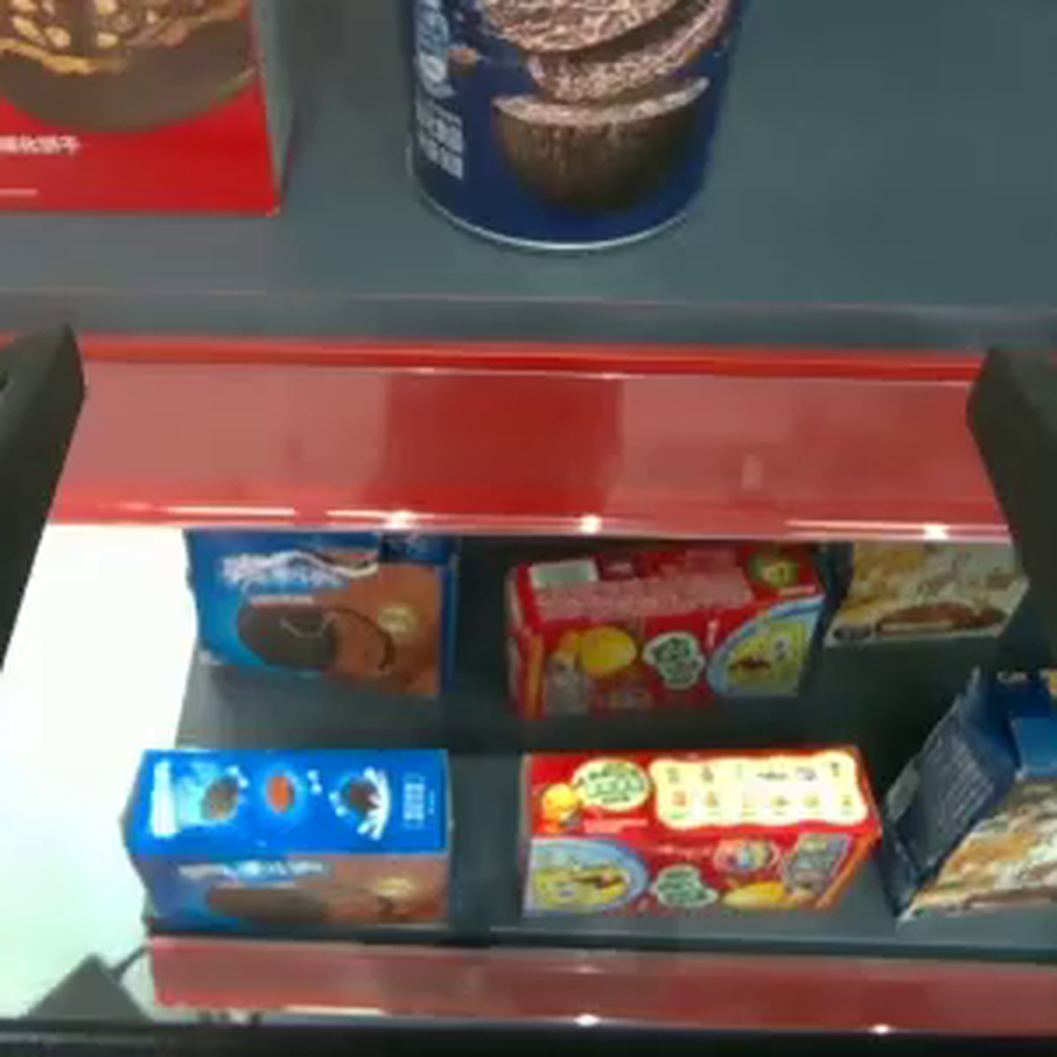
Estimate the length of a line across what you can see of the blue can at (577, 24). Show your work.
Physical size ~ 6.2 cm
Edges: (407, 24), (740, 24)
Apparent size = 740 - 407 = 333 px
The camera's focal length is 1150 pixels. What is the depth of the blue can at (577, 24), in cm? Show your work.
Distance = focal length * physical size / apparent size = 1150 * 6.2 / 333 = 21.4 cm
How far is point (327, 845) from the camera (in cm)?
47.6
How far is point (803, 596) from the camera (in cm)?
54.9
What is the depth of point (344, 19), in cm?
29.3
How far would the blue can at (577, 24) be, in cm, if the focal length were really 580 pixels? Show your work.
Distance = focal length * physical size / apparent size = 580 * 6.2 / 333 = 10.8 cm
